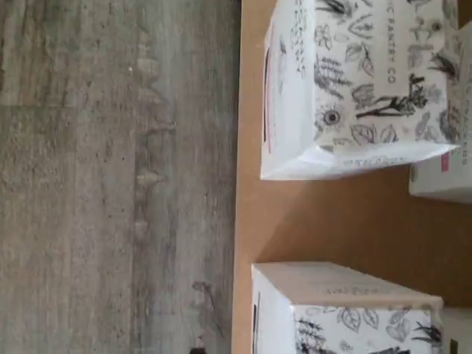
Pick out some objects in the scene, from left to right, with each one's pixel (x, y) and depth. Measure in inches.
white printed box: [299, 307]; 7.1 in
white printed box: [351, 86]; 7.3 in
white printed box: [448, 176]; 12.2 in

